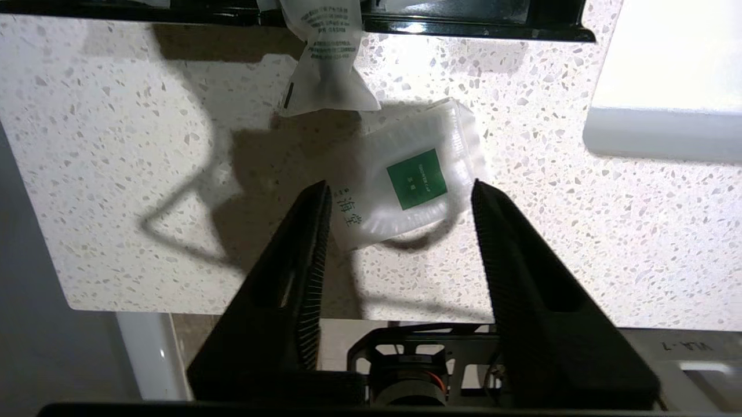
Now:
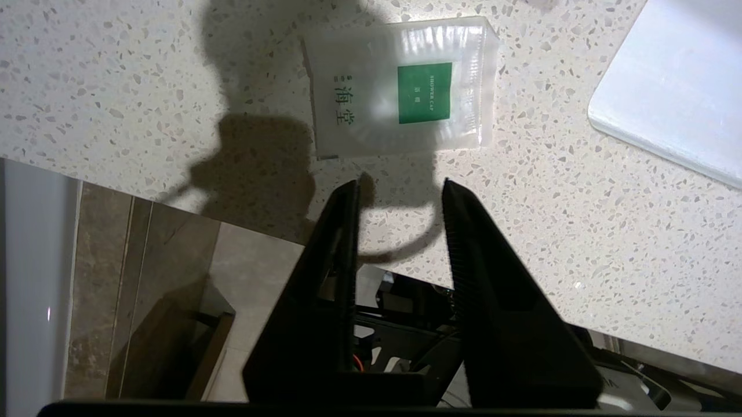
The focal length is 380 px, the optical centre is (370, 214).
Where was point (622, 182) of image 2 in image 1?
[641, 194]
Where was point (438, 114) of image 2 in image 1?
[436, 192]
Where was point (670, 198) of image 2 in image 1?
[699, 195]
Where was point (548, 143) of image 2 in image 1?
[552, 182]
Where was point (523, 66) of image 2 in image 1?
[505, 125]
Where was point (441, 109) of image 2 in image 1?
[437, 187]
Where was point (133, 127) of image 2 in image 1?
[187, 266]
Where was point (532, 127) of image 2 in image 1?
[531, 173]
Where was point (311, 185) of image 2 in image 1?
[343, 273]
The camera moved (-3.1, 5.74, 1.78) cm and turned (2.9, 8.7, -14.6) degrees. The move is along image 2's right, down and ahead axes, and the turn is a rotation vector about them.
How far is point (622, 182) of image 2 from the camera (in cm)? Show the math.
Same point in image 1: (641, 194)
Lens distortion: small
Without the rotation = (641, 194) rotated by (-2.9, -8.7, 14.6) degrees = (557, 270)
Shift in y = 270 − 182 = 88 px
Pixels from centre = 270 − 214 = 56 px
Depth = (focal length × move down − pixels from centre × move ahead) / shift = (380 × 5.74 − 56 × 1.78) / 88 = (2181.2 − 99.68) / 88 = 2081.52 / 88 = 23.7 cm
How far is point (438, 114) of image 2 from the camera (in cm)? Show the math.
Same point in image 1: (436, 192)
Lens distortion: small
Without the rotation = (436, 192) rotated by (-2.9, -8.7, 14.6) degrees = (379, 221)
Shift in y = 221 − 114 = 107 px
Pixels from centre = 221 − 214 = 7 px
Depth = (focal length × move down − pixels from centre × move ahead) / shift = (380 × 5.74 − 7 × 1.78) / 107 = (2181.2 − 12.46) / 107 = 2168.74 / 107 = 20.3 cm
